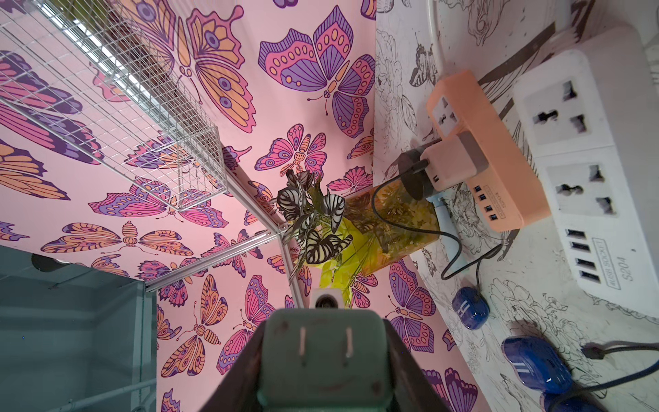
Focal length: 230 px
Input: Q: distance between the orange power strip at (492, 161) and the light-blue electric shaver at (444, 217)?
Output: Roughly 18.2 centimetres
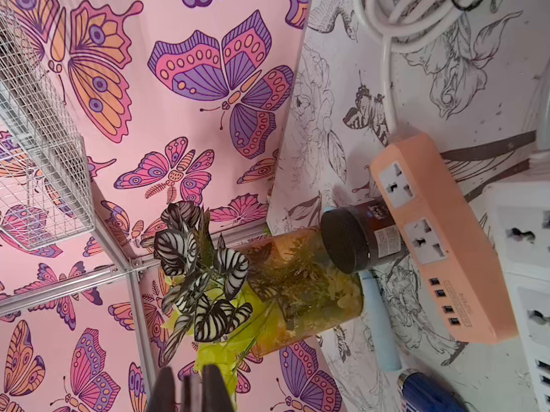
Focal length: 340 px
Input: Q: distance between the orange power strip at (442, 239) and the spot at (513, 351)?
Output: Roughly 10.0 centimetres
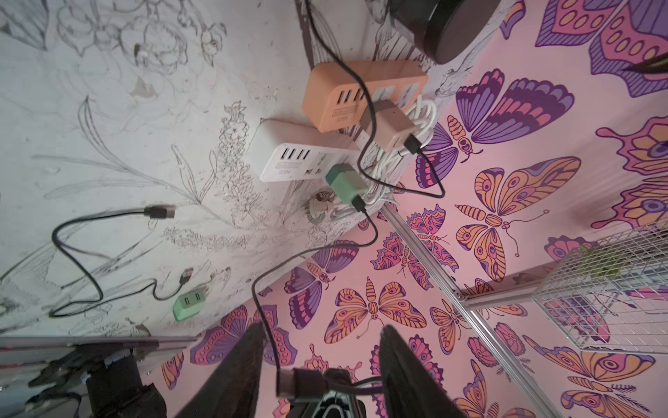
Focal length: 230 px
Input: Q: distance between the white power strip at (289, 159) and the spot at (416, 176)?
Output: Roughly 57.1 centimetres
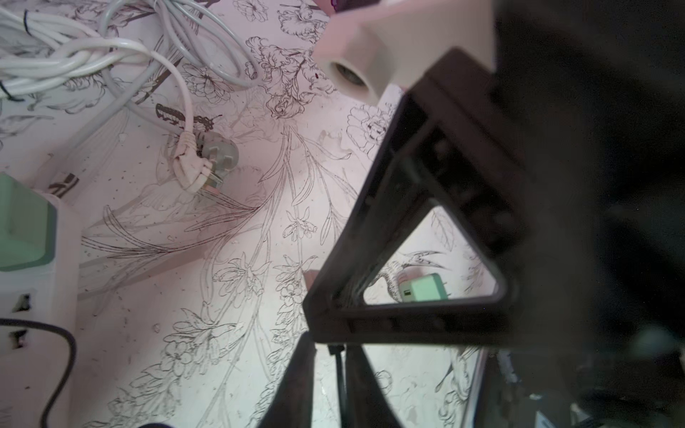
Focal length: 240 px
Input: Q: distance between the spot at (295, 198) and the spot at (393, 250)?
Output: Roughly 20.0 centimetres
